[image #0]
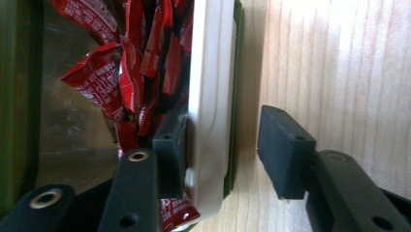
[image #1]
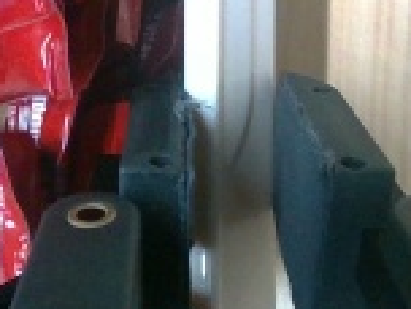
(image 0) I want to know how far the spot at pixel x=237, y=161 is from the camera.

Roughly 15.7 centimeters.

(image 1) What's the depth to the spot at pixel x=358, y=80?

Maybe 13.7 centimeters.

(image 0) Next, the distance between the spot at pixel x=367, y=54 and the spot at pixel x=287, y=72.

That's roughly 4.0 centimeters.

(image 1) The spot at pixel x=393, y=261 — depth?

Estimated at 7.0 centimeters.

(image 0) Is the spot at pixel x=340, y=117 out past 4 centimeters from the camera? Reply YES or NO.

YES.

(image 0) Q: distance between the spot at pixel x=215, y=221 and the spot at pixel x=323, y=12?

Somewhere around 16.7 centimeters.

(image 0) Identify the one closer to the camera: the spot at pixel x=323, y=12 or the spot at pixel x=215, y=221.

It looks like the spot at pixel x=323, y=12 is nearer.

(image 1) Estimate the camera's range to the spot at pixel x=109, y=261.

Roughly 6.6 centimeters.

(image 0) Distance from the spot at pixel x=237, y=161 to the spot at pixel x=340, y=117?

Somewhere around 7.7 centimeters.

